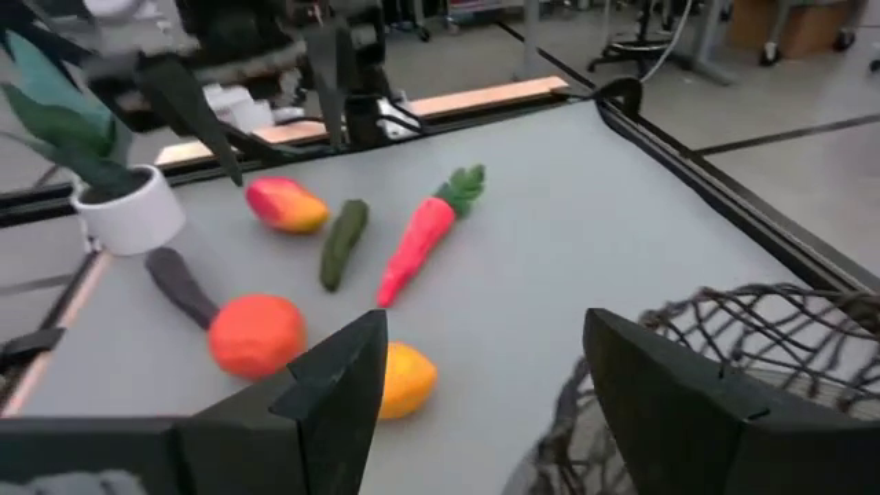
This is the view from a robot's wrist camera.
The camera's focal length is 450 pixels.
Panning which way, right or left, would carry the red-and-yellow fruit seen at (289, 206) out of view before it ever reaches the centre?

right

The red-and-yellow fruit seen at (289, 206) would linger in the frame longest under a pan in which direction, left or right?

left

